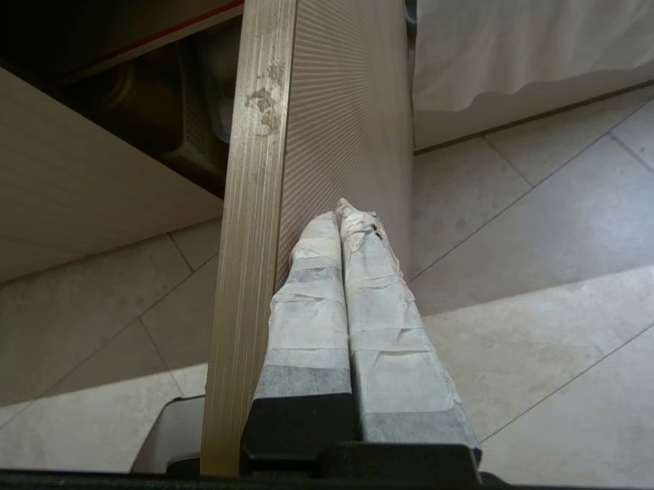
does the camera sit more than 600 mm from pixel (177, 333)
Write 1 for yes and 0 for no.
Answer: 1
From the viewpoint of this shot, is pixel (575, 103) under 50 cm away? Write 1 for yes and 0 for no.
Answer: 0
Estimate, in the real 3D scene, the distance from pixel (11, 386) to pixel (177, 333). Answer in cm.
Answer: approx. 53.6 cm
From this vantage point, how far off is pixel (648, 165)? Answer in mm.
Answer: approx. 945 mm
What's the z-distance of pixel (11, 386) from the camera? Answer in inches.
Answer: approx. 46.2 in
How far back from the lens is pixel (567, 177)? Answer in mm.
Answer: approx. 974 mm
